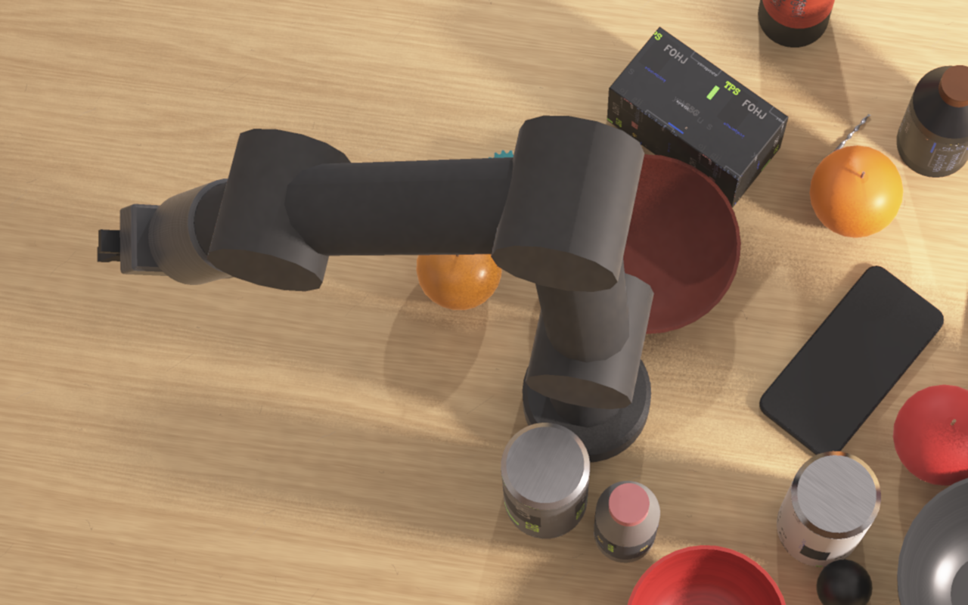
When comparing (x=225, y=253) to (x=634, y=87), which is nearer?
(x=225, y=253)

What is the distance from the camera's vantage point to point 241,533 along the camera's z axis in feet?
5.906

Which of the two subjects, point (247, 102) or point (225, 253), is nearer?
point (225, 253)

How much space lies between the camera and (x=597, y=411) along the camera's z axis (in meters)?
1.736

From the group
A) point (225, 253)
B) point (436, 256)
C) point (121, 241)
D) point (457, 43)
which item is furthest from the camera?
point (457, 43)

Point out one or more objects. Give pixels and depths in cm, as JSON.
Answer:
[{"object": "bottle", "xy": [626, 521], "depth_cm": 168.0}, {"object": "ball", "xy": [844, 584], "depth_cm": 173.2}]

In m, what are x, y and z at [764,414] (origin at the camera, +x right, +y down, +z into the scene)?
(0.224, 0.089, 1.812)

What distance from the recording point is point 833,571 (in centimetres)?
174.0

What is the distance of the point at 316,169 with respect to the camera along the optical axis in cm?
145.7

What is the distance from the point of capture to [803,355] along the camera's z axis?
5.973 feet

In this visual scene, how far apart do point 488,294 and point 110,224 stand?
32.5cm

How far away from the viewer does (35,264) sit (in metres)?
1.871

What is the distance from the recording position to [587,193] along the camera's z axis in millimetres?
1342

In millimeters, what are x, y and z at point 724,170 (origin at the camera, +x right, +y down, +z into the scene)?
(190, -105, 1802)

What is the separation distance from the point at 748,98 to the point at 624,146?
1.577ft

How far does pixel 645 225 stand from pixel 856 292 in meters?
0.179

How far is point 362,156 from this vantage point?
1.890 m

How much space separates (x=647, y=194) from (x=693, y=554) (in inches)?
11.98
